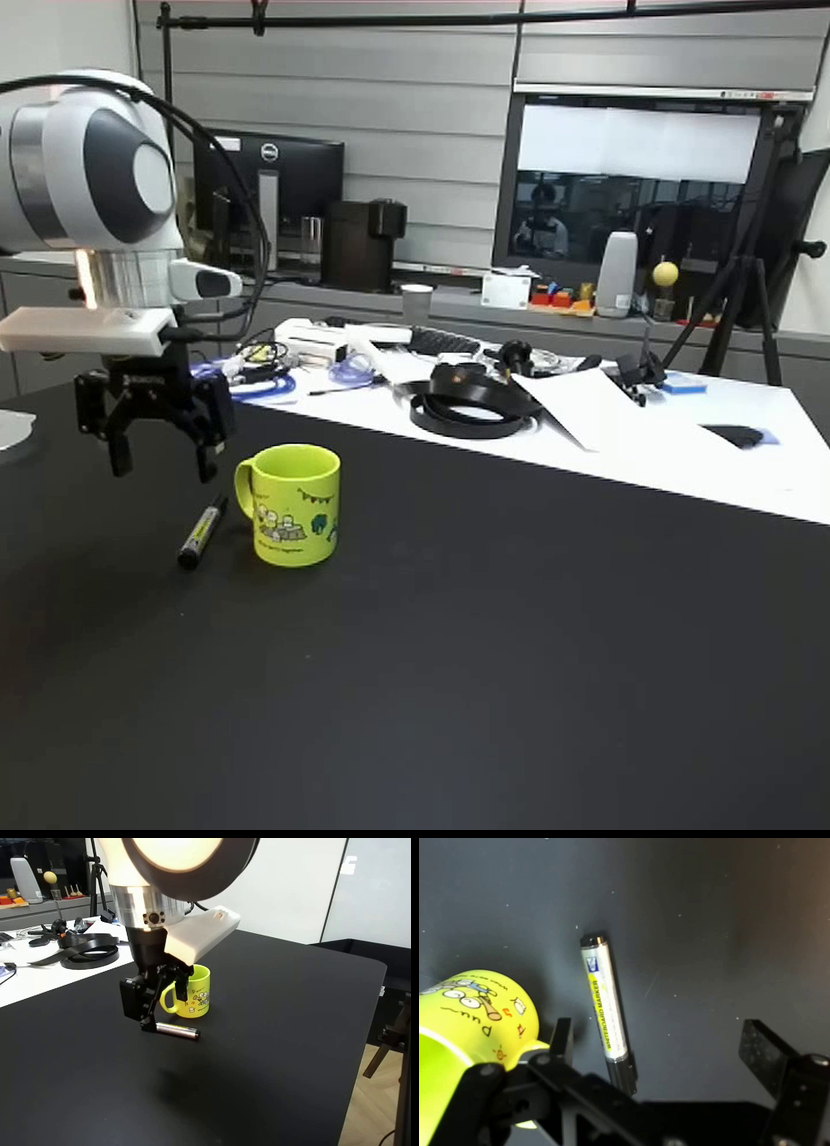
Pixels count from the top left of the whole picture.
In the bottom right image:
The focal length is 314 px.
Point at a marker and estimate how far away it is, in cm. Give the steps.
Position in the image: (605, 1004)
Edge pixels: (595, 1018), (622, 1012)
Size in pixels = √((622 - 595)² + (1018 - 1012)²) = 28 px
True size ≈ 2.0 cm
Distance from the camera = focal length × true size / size in pixels = 314 × 2.0 / 28 = 22.4 cm
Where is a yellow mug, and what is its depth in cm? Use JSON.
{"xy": [465, 1030], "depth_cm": 16.7}
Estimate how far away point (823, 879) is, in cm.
19.6
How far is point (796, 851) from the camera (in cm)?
19.2
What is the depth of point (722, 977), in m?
0.221
